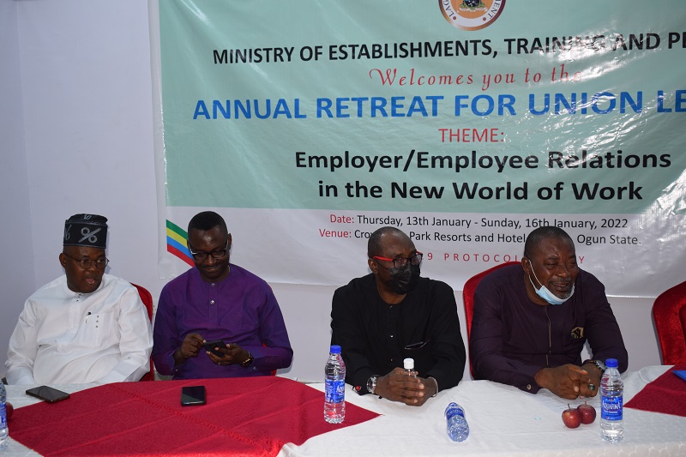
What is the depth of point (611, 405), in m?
2.286
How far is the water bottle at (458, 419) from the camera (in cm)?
244.0
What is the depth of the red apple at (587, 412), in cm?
244.9
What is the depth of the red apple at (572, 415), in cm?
242.3
